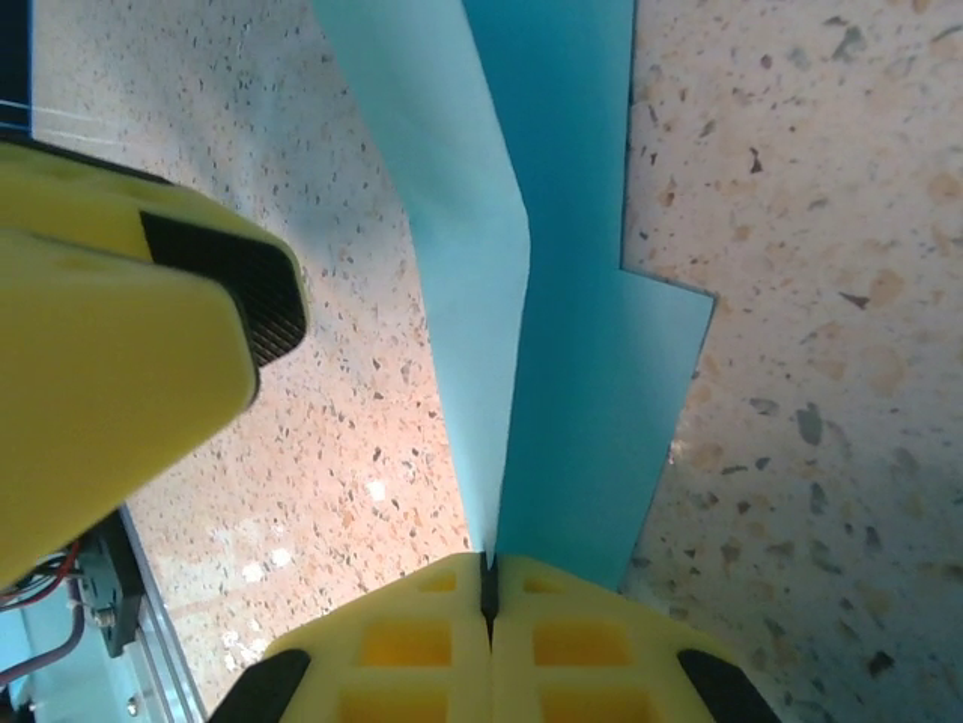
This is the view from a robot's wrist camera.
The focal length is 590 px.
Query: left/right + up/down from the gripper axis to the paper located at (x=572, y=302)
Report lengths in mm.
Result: 13 mm right / 39 mm up
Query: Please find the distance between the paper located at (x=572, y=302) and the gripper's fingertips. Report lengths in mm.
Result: 47 mm
